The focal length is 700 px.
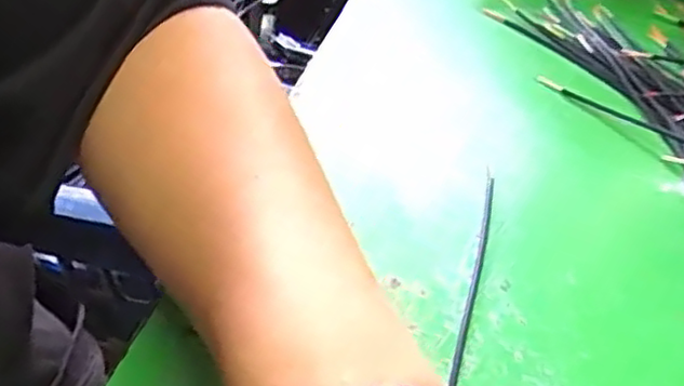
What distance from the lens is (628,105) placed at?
14.79 inches

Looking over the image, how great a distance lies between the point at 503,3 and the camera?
45.8cm

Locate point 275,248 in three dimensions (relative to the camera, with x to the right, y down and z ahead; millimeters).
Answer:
(-19, 16, 204)

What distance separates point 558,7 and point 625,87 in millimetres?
93

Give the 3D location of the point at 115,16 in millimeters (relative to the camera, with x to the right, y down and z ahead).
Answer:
(-73, -57, 238)

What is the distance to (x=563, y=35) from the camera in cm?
43.0

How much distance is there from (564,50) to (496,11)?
0.057 m

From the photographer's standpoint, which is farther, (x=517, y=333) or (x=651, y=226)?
(x=651, y=226)

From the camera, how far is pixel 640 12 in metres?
0.456

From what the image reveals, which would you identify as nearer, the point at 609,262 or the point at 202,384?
the point at 202,384

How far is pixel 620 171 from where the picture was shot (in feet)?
1.125

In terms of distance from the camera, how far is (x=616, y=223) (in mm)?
315

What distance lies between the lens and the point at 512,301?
27.6 centimetres

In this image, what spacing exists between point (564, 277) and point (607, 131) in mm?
114

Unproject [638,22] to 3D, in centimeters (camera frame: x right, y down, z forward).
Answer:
(19.4, -11.2, 45.1)

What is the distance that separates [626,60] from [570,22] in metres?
0.050

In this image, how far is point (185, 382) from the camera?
0.844ft

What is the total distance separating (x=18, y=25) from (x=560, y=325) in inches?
8.30

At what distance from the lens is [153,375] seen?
260 millimetres

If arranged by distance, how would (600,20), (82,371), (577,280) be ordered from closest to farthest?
1. (577,280)
2. (82,371)
3. (600,20)

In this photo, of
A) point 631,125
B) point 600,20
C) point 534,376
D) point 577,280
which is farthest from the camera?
point 600,20

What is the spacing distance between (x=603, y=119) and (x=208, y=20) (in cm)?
21.7

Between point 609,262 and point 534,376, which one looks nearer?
point 534,376
